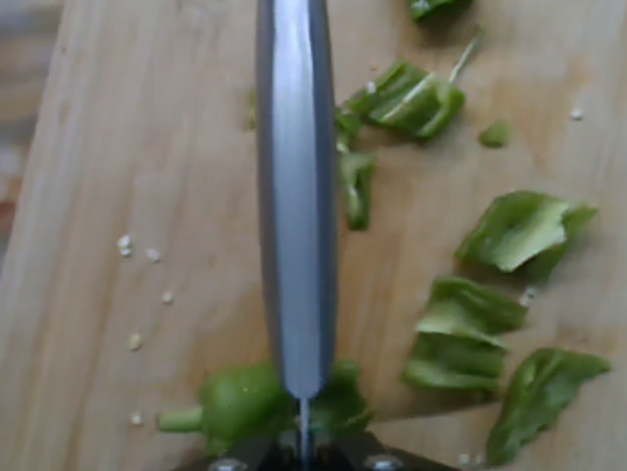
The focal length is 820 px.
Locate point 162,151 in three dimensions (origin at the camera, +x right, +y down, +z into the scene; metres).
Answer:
(-0.050, -0.028, 0.274)

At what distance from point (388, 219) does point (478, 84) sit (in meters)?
0.05

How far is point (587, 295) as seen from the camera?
263 millimetres

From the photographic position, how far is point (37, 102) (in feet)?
0.98

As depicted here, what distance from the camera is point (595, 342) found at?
261 millimetres

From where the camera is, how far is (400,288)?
0.27 m

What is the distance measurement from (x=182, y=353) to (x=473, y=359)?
0.10 meters

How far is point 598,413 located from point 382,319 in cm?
7.4

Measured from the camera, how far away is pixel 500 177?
266mm

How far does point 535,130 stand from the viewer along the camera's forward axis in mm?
267

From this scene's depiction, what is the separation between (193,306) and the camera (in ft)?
0.90

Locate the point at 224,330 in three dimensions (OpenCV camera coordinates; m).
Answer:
(-0.029, 0.031, 0.272)

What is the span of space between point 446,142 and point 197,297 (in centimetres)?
9.7

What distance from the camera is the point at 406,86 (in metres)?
0.26

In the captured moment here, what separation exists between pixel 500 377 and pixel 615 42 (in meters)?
0.12

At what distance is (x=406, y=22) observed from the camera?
0.902ft

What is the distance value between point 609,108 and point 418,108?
6.4 cm

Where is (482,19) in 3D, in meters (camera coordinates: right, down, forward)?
(0.056, -0.072, 0.270)
